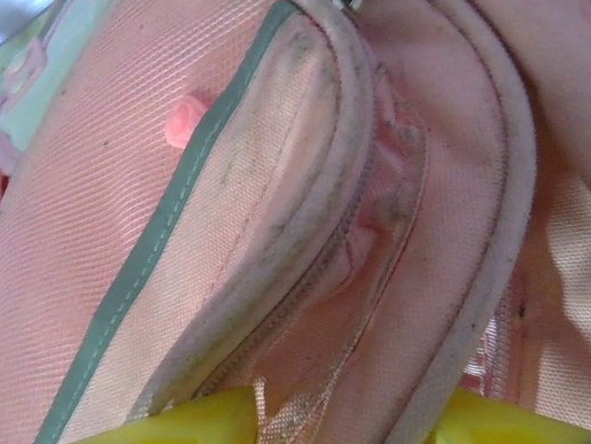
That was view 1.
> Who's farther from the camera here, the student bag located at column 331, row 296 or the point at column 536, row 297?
The point at column 536, row 297.
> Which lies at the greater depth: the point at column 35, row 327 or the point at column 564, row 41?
The point at column 35, row 327.
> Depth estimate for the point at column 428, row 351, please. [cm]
8.0 cm.
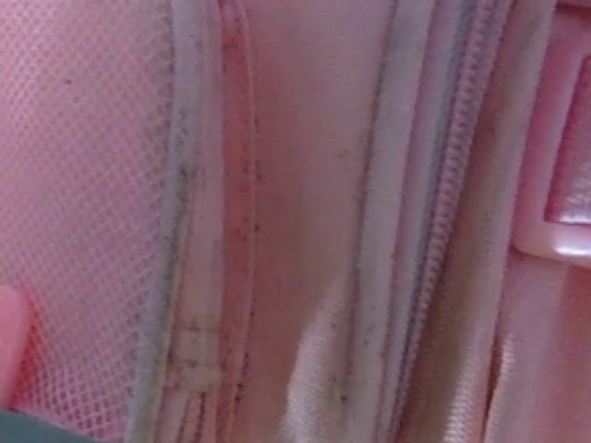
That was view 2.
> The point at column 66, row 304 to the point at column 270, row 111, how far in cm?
4.3 cm.
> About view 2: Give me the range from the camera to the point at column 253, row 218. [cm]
12.0 cm.
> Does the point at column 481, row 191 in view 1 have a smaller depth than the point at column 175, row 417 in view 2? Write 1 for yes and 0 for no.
1
